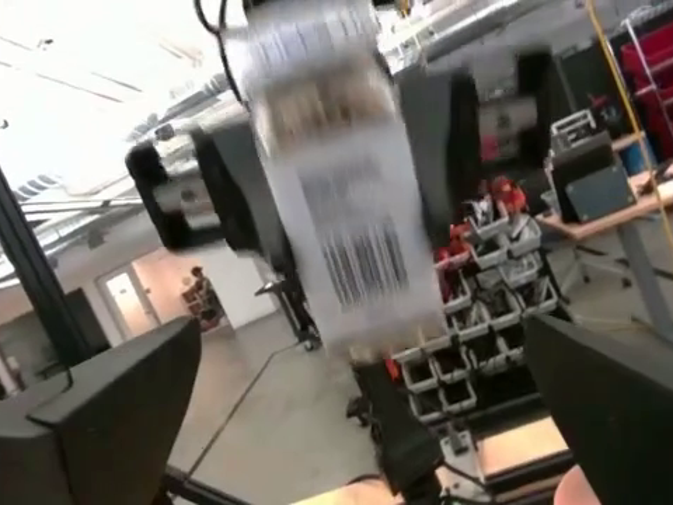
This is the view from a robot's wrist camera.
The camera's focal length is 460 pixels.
Question: depth of point (x=337, y=375)
A rough figure will do. Answer in a sentence.
Answer: The camera is separated from point (x=337, y=375) by 3.7 meters.

Question: Compare point (x=526, y=188) with point (x=648, y=443): which one is closer to the camera? Answer in a sentence.
Answer: Comparing point (x=526, y=188) and point (x=648, y=443), the smaller distance from the camera belongs to point (x=648, y=443).

Question: i need the depth for point (x=58, y=117)
A rough figure will do. Answer in a sentence.
Answer: In camera coordinates, point (x=58, y=117) has a depth of 3.8 meters.

Question: From the camera, how far is point (x=641, y=204)? A rough figure will do. Answer in a sentence.
Answer: Along the camera's viewing axis, point (x=641, y=204) is 2.0 meters out.

Question: Nearer to camera: point (x=218, y=86), or point (x=334, y=48)? Answer in a sentence.
Answer: Between point (x=334, y=48) and point (x=218, y=86), the nearer to the camera turns out to be point (x=334, y=48).

Question: Q: distance between point (x=641, y=204) and point (x=58, y=117)? A rough figure will do. Answer in a sentence.
Answer: A straight line from point (x=641, y=204) to point (x=58, y=117) would be 4.3 meters long.

